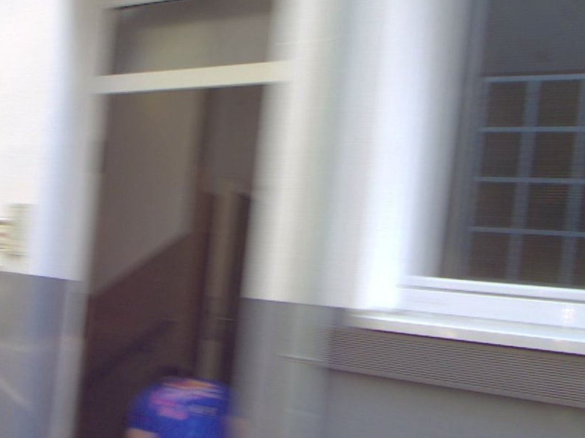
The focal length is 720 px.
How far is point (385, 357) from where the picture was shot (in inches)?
98.6

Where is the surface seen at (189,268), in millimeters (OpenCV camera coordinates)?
(-683, 313, 4801)

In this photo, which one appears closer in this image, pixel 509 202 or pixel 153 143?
pixel 509 202

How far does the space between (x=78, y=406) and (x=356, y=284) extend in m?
1.75

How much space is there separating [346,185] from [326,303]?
42cm

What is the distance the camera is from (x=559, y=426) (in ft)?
7.55

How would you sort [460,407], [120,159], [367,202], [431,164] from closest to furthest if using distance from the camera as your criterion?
[460,407] < [367,202] < [431,164] < [120,159]

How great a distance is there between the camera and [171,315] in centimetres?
475

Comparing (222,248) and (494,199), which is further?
(222,248)

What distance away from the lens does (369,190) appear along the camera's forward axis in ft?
8.82

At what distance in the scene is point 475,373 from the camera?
241 centimetres

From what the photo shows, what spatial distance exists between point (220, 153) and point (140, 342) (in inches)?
75.5

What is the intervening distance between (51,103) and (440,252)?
184 centimetres

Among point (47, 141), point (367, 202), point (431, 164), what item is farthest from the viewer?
point (47, 141)

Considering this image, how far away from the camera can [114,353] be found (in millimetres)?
4899

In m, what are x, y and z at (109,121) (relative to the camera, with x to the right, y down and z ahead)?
(-0.95, -0.49, 3.74)

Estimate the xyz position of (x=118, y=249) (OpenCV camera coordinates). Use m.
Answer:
(-1.22, 0.20, 5.01)

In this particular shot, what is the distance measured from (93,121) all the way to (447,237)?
181 centimetres

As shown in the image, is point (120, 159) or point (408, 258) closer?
point (408, 258)

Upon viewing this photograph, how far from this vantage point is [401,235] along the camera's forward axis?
282 cm

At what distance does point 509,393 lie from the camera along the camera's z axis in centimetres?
236

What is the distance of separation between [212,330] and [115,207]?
3.64 feet

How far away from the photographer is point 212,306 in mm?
5467
